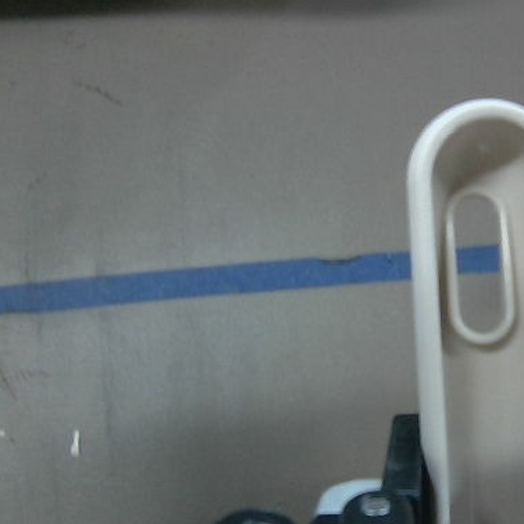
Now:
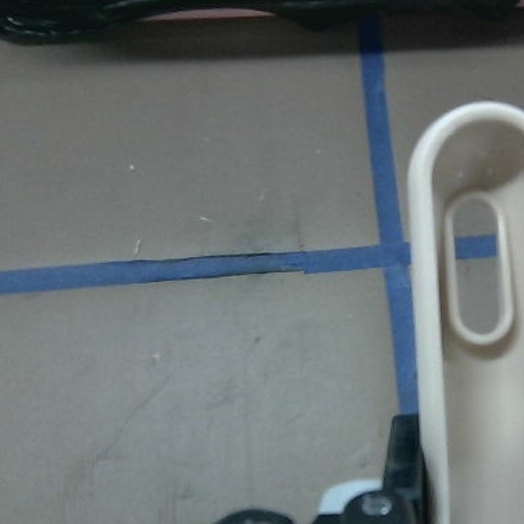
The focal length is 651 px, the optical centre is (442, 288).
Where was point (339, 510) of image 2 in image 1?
on the gripper
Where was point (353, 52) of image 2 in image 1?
out of view
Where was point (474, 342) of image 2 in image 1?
moved
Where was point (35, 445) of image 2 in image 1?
out of view
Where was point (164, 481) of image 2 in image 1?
out of view
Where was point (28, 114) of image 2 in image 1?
out of view
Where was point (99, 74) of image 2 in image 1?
out of view
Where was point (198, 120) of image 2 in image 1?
out of view
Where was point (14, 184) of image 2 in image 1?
out of view
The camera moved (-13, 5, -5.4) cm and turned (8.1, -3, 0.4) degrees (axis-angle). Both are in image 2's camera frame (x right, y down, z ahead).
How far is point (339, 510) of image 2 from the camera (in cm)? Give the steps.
Match in image 1: it moves with the camera, so can't triangulate
Depth by eye ~ 11.3 cm
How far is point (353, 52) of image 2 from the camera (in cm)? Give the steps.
Match in image 1: out of view, so can't triangulate
Depth by eye ~ 29.8 cm
